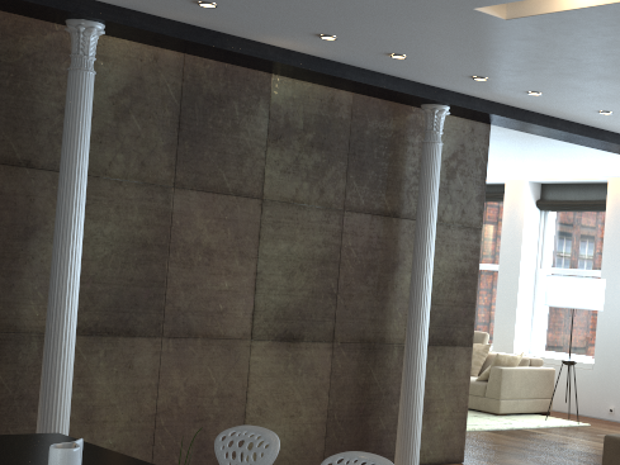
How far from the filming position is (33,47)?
23.2 feet

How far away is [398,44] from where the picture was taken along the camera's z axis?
7185 mm

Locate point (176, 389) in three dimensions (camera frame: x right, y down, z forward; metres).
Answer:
(-0.89, 1.07, 7.70)

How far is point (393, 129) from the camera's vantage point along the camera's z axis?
8861 mm

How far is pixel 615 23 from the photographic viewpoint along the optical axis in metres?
6.06

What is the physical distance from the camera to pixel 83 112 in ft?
22.8

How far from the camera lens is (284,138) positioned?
8.21 m

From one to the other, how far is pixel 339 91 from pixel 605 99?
6.58 feet

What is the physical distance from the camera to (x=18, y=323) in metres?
7.02

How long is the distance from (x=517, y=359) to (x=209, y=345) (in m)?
6.36

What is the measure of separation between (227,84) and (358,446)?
295cm

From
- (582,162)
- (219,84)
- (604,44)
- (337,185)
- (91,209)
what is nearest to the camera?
(604,44)

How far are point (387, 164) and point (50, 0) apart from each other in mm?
3094

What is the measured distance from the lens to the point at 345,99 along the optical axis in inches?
337

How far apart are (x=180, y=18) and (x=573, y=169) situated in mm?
7148

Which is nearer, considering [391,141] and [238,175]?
[238,175]

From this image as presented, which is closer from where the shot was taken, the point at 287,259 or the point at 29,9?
the point at 29,9

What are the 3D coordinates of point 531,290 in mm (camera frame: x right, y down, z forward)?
(3004, 787, 15026)

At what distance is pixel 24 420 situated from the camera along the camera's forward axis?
7.05 m

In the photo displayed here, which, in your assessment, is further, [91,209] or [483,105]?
[483,105]

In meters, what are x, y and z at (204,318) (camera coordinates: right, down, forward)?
(-0.72, 0.59, 7.83)

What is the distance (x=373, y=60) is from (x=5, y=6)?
94.1 inches

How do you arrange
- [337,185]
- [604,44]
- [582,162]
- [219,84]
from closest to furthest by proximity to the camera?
[604,44] → [219,84] → [337,185] → [582,162]
